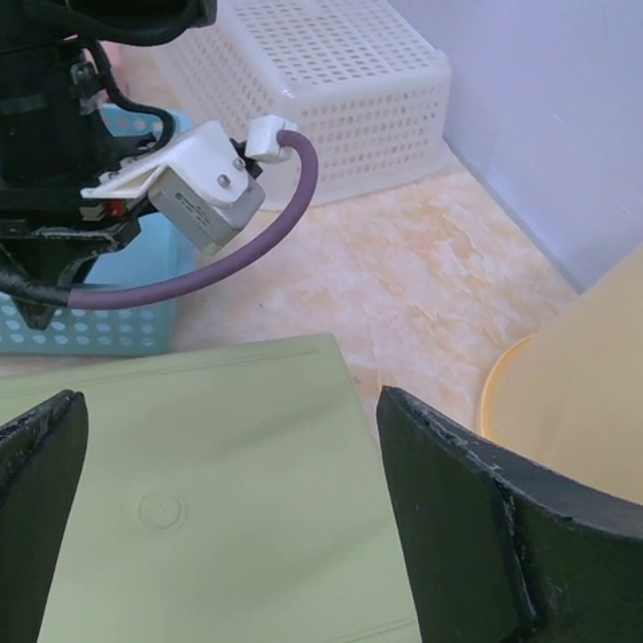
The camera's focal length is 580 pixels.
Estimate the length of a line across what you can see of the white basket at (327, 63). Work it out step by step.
Actual span ~ 27.4 cm
Edges: (181, 101), (446, 101)
Span in pixels = 446 - 181 = 265 px
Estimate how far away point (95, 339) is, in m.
0.392
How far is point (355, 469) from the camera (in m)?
0.337
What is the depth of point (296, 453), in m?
0.337
